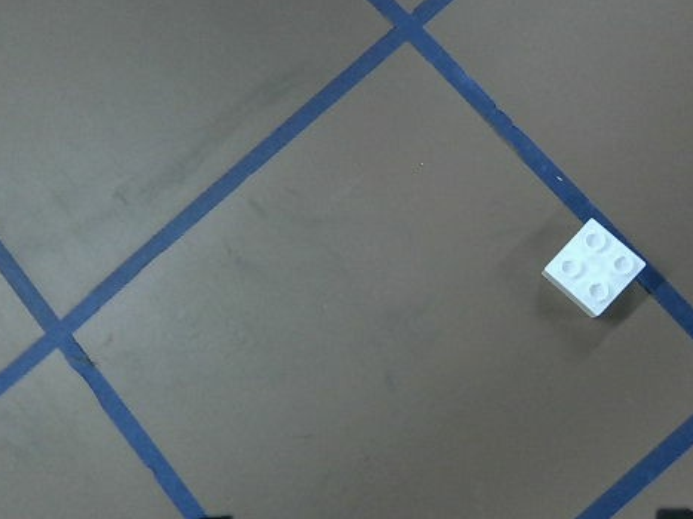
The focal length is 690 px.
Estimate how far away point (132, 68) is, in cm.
36.7
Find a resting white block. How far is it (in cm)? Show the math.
Location: (592, 267)
Opposite edges: (568, 296), (618, 241)
Size in pixels = √((618 − 568)² + (296 − 241)²) = 74 px
Physical size ≈ 3.3 cm
Distance from the camera = focal length × physical size / size in pixels = 690 × 3.3 / 74 = 30.8 cm
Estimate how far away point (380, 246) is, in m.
0.34
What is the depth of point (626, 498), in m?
0.31
